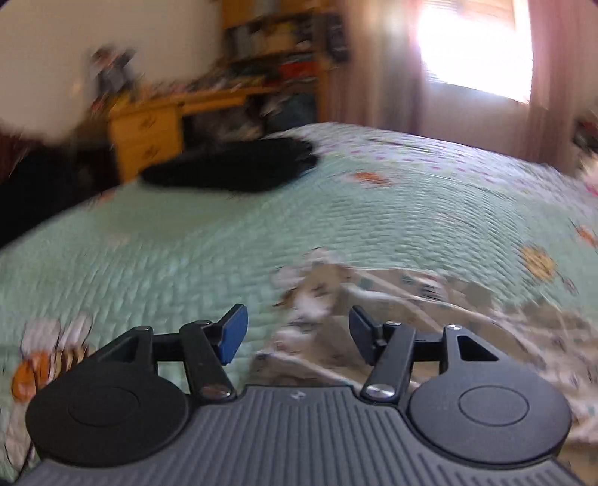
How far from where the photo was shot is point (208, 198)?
0.493m

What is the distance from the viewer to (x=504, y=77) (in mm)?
1564

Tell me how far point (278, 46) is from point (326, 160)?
171.2cm

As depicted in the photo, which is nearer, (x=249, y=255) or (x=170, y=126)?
(x=249, y=255)

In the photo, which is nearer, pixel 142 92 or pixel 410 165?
pixel 410 165

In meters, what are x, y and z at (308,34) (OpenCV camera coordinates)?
(0.071, -1.623, 1.726)

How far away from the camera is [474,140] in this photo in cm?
178.4

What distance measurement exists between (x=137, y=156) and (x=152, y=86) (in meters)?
0.823

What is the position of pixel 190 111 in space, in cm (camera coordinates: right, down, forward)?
(-60.9, -73.5, 135.5)

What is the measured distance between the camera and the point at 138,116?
1.074 m

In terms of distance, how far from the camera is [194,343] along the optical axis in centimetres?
7.4

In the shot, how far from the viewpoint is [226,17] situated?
5.835 ft

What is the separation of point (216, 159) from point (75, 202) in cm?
77.6

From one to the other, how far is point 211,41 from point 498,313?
260.4 centimetres

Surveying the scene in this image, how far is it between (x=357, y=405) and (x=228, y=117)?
219.0 cm

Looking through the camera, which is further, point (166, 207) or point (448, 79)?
point (448, 79)

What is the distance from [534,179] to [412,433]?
1192 mm

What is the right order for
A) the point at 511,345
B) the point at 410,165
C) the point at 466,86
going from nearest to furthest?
the point at 511,345
the point at 410,165
the point at 466,86

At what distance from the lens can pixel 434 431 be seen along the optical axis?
0.041 meters

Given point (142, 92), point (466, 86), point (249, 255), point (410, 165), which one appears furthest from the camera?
point (466, 86)

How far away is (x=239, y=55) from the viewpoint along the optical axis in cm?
192.7

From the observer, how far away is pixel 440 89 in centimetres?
173.6

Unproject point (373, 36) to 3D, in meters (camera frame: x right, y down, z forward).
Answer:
(0.577, -1.592, 1.656)
